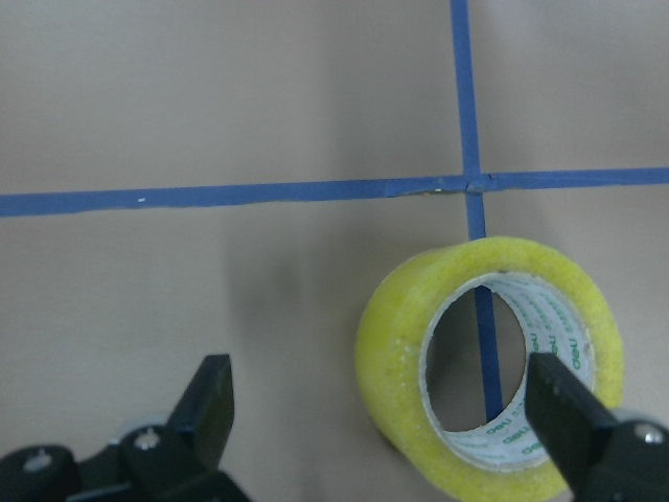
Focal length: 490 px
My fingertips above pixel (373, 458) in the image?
yes
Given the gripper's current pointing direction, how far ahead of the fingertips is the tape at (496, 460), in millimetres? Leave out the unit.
36
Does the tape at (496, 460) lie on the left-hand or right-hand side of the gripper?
right
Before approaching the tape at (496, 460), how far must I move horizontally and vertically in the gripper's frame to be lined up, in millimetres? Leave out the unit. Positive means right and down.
52, 58
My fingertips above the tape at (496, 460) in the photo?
yes
